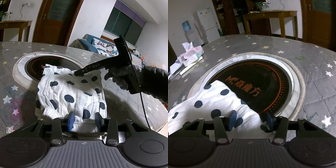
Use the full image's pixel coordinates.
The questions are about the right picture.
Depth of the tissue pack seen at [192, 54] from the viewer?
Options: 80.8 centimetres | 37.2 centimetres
37.2 centimetres

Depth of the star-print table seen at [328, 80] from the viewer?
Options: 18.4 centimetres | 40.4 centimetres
18.4 centimetres

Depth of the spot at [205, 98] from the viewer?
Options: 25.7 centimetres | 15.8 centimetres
15.8 centimetres

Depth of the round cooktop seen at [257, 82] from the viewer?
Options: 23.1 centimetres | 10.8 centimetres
23.1 centimetres

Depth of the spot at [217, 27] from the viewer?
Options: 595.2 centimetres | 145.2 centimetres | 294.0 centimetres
294.0 centimetres

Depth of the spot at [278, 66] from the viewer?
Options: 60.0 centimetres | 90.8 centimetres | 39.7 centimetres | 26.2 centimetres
26.2 centimetres

